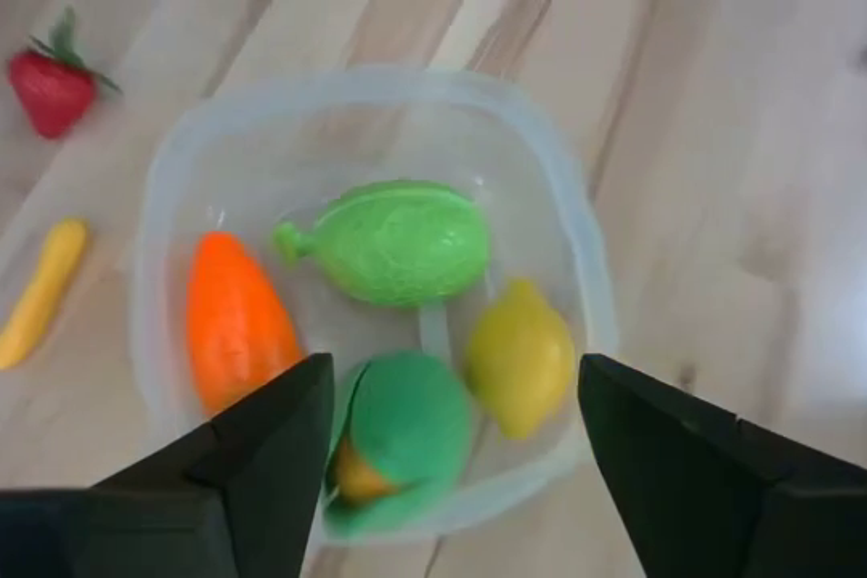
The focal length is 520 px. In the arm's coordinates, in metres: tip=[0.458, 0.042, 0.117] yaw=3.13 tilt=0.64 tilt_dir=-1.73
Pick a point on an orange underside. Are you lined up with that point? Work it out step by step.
Orange underside: at (362, 476)
Spot straight below the gripper: (436, 393)
Error right in the picture ≈ -0.022 m
Error up in the picture ≈ -0.024 m
Picture right, in the arm's axes = (cos(yaw), sin(yaw)) = (cos(3.13), sin(3.13)) = (-1.000, 0.012)
Picture up, in the arm's axes = (-sin(yaw), cos(yaw)) = (-0.012, -1.000)
Move = error right × picture right + error up × picture up = -0.022 × (-1.000, 0.012) + (-0.024) × (-0.012, -1.000) = (0.022, 0.024) m
Goal = tip + move = (0.458, 0.042) + (0.022, 0.024) = (0.480, 0.066) m
Distance to move = √(0.022² + 0.024²) = 0.033 m
Lined up (within 0.02 m)? 0.033 ≥ 0.02, so no
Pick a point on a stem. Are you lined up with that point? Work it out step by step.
Stem: at (289, 243)
Spot straight below the gripper: (436, 393)
Error right in the picture ≈ -0.052 m
Error up in the picture ≈ 0.057 m
Picture right, in the arm's axes = (cos(yaw), sin(yaw)) = (cos(3.13), sin(3.13)) = (-1.000, 0.012)
Picture up, in the arm's axes = (-sin(yaw), cos(yaw)) = (-0.012, -1.000)
Move = error right × picture right + error up × picture up = -0.052 × (-1.000, 0.012) + 0.057 × (-0.012, -1.000) = (0.051, -0.058) m
Goal = tip + move = (0.458, 0.042) + (0.051, -0.058) = (0.509, -0.016) m
Distance to move = √(0.051² + (-0.058)²) = 0.077 m
Lined up (within 0.02 m)? 0.077 ≥ 0.02, so no
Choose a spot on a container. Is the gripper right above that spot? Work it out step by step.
Container: at (585, 289)
Spot straight below the gripper: (436, 393)
Error right in the picture ≈ 0.062 m
Error up in the picture ≈ 0.042 m
Picture right, in the arm's axes = (cos(yaw), sin(yaw)) = (cos(3.13), sin(3.13)) = (-1.000, 0.012)
Picture up, in the arm's axes = (-sin(yaw), cos(yaw)) = (-0.012, -1.000)
Move = error right × picture right + error up × picture up = 0.062 × (-1.000, 0.012) + 0.042 × (-0.012, -1.000) = (-0.063, -0.041) m
Goal = tip + move = (0.458, 0.042) + (-0.063, -0.041) = (0.395, 0.001) m
Distance to move = √((-0.063)² + (-0.041)²) = 0.075 m
Lined up (within 0.02 m)? 0.075 ≥ 0.02, so no
